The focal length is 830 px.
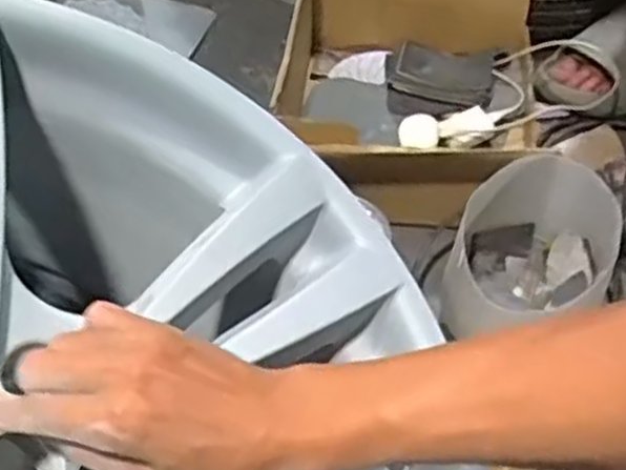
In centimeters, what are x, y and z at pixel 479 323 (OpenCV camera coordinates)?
(15.9, 8.4, 80.1)

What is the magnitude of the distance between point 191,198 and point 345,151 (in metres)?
0.248

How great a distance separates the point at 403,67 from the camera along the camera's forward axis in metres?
1.042

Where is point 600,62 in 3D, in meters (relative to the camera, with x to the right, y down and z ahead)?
(0.349, -0.209, 1.016)

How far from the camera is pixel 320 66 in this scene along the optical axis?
1.085 m

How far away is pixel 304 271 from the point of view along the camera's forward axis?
55.7 centimetres

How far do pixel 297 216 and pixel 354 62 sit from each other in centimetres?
56.7

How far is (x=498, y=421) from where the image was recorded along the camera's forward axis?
0.372 m

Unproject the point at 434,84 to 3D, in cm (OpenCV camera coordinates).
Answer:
(14.9, -18.5, 102.4)

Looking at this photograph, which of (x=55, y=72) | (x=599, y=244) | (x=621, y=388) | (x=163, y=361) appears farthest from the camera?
(x=599, y=244)

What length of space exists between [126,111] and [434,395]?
11.05 inches

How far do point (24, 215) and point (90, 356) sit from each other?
274 mm

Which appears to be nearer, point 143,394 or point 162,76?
point 143,394

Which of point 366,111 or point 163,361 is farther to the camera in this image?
point 366,111

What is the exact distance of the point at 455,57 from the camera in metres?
1.056

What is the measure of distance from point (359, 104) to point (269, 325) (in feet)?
1.806

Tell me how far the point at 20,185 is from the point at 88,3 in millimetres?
641

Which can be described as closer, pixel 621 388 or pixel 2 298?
pixel 621 388

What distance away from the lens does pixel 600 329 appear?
1.218 feet

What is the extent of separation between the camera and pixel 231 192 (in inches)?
22.19

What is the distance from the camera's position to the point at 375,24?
1056mm

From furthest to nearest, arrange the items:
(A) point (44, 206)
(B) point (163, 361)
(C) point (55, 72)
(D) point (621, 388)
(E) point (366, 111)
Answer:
1. (E) point (366, 111)
2. (A) point (44, 206)
3. (C) point (55, 72)
4. (B) point (163, 361)
5. (D) point (621, 388)

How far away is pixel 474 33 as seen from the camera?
105.8cm
